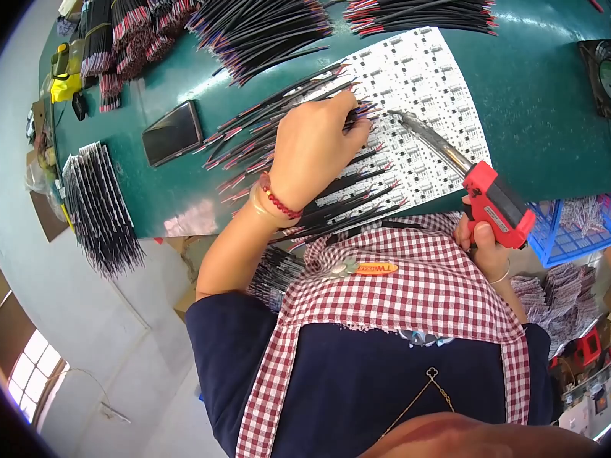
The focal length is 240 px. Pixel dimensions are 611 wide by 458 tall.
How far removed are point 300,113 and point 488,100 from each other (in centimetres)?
22.2

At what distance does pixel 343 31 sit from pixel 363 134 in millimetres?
132

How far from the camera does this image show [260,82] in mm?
254

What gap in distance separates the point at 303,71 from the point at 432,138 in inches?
6.57

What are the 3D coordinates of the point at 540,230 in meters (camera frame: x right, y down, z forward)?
(0.867, 0.026, 0.536)

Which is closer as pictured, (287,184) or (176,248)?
(287,184)

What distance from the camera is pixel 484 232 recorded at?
181mm

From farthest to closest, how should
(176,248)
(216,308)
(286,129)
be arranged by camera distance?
(176,248) > (216,308) > (286,129)

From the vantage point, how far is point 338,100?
186mm

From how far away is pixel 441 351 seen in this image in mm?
157

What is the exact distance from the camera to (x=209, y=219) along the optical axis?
39.9cm

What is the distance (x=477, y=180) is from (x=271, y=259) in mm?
1170

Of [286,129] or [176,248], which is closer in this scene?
[286,129]

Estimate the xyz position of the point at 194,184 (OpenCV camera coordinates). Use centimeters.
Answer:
(-19.3, -7.5, 36.8)

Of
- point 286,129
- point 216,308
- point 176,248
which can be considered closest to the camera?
point 286,129

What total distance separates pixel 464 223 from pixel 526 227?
3.77 inches

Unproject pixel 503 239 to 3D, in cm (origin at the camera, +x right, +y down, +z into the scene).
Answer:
(19.2, 1.4, 16.9)

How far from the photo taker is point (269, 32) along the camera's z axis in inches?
7.84

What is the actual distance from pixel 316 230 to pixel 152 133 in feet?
4.642

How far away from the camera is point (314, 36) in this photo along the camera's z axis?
20.5 centimetres

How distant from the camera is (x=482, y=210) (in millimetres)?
178

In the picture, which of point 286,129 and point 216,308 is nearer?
point 286,129

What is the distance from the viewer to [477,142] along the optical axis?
0.209m
